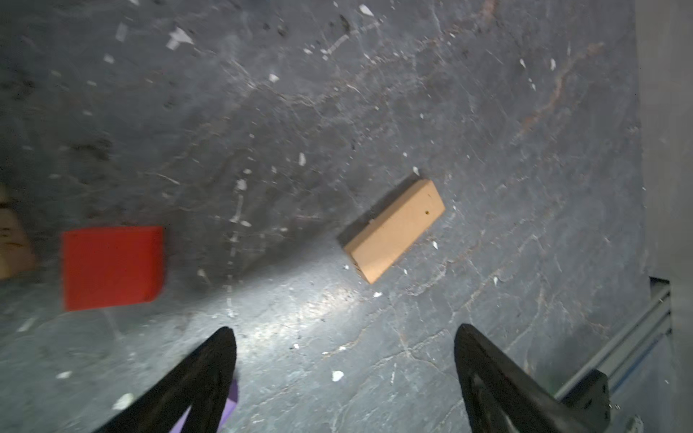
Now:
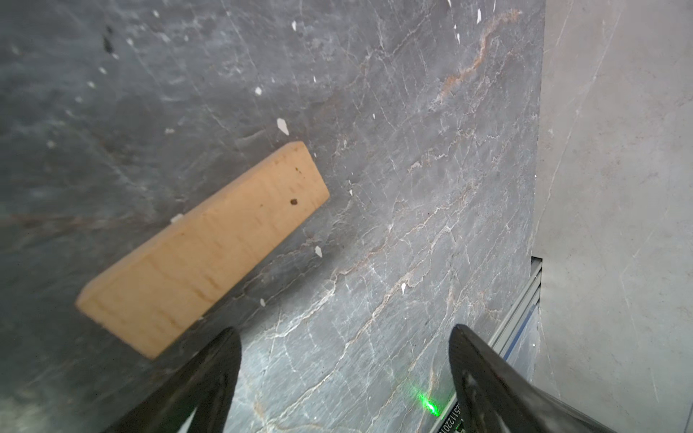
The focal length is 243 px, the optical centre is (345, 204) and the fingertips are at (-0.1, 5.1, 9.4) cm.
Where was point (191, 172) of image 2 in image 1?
[377, 198]
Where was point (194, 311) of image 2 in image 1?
[382, 268]
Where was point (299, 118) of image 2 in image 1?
[424, 165]
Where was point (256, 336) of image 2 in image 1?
[402, 291]
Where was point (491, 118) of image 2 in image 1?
[574, 141]
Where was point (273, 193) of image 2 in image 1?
[417, 208]
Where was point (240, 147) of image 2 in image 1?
[397, 184]
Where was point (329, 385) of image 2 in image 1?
[442, 339]
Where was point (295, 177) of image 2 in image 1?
[427, 198]
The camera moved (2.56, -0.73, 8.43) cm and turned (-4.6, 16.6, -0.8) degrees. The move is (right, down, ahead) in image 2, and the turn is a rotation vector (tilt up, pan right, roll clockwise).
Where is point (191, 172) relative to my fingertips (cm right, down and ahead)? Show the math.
Same point in image 1: (377, 198)
Lens distortion: small
Without the rotation = (377, 198) rotated by (4.6, -16.6, 0.8) degrees = (306, 178)
Disparity in x = 306 - 191 = 115 px
Pixels from centre = 306 - 345 = -39 px
Depth = (focal length * move right - pixels from centre * move ahead) / disparity = (243 * 2.56 - (-39) * 8.43) / 115 = (622.08 - (-328.77)) / 115 = 950.85 / 115 = 8.3 cm
Right of the camera = (x - centre x) * depth / focal length = (191 - 345) * 8.3 / 243 = -5.3 cm
Down from the camera = (y - centre y) * depth / focal length = (172 - 204) * 8.3 / 243 = -1.1 cm
Offset = (right, down, depth) - fingertips = (-5.3, -1.1, 8.3) - (-0.1, 5.1, 9.4) = (-5.2, -6.2, -1.1) cm
Between the fingers? no
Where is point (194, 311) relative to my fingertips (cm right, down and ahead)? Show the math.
Same point in image 1: (382, 268)
Lens distortion: small
Without the rotation = (382, 268) rotated by (4.6, -16.6, 0.8) degrees = (310, 247)
Disparity in x = 310 - 194 = 116 px
Pixels from centre = 310 - 345 = -35 px
Depth = (focal length * move right - pixels from centre * move ahead) / disparity = (243 * 2.56 - (-35) * 8.43) / 116 = (622.08 - (-295.05)) / 116 = 917.13 / 116 = 7.9 cm
Right of the camera ~ -5.0 cm
Down from the camera ~ 3.3 cm
Offset = (right, down, depth) - fingertips = (-5.0, 3.3, 7.9) - (-0.1, 5.1, 9.4) = (-4.9, -1.8, -1.5) cm
Between the fingers? no
